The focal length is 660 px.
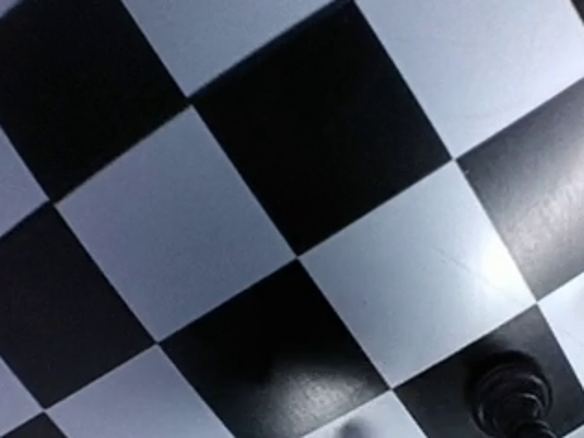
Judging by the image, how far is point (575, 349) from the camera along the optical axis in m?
0.117

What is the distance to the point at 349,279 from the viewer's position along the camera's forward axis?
0.114m

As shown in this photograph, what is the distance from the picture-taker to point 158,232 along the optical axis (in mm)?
114

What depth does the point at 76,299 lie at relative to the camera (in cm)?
11.8

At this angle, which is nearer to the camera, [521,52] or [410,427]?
[521,52]

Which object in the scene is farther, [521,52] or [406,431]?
[406,431]

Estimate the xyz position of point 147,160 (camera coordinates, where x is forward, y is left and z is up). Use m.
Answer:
(0.110, 0.025, 0.010)

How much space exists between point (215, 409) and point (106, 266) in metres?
0.035

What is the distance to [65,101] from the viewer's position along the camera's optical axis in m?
0.108

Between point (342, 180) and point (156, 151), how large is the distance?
32 millimetres

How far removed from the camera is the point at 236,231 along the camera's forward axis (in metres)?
0.113

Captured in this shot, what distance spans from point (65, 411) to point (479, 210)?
0.296 ft

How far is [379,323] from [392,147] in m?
0.032

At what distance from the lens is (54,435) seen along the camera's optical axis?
0.128m

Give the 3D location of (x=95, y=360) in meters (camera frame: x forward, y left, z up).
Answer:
(0.122, 0.038, -0.027)

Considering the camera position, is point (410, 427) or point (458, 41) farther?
point (410, 427)

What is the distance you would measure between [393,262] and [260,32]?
1.78 inches

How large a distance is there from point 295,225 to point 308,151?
0.51 inches

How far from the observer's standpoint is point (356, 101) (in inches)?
4.17

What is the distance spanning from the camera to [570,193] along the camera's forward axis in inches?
4.27

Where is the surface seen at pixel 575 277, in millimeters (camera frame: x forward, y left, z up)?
(113, -52, -11)
